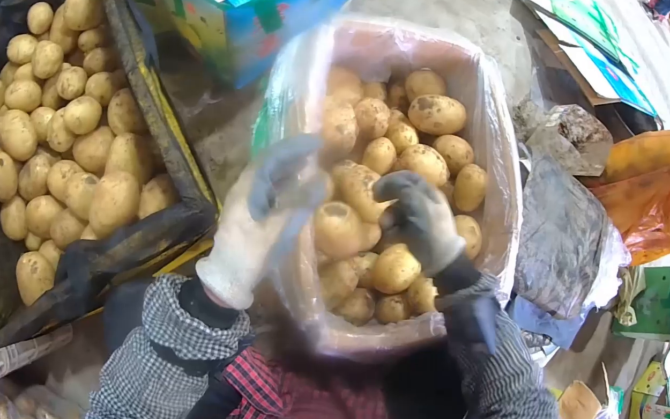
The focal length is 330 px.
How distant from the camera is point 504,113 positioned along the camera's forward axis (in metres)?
0.514

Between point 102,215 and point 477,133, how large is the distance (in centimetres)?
59.9

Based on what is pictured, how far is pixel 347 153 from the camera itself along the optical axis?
546 millimetres

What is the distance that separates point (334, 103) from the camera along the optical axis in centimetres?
49.3

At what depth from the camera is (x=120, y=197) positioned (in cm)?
33.1

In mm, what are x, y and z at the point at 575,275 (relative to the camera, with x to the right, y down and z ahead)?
(552, 147, 596)

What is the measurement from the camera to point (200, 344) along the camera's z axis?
240 millimetres

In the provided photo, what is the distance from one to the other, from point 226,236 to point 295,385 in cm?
41.3

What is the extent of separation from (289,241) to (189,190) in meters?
0.148

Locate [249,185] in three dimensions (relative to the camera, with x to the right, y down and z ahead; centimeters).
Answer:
(-6.6, -1.9, 25.0)

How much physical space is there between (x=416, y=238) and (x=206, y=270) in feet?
0.763

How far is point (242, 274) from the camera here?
0.236 metres

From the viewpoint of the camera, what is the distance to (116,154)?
1.234 feet

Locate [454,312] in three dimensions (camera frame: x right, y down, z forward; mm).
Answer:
(132, 112, 333)

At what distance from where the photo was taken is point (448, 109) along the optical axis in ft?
1.897

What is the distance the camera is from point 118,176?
1.100 feet
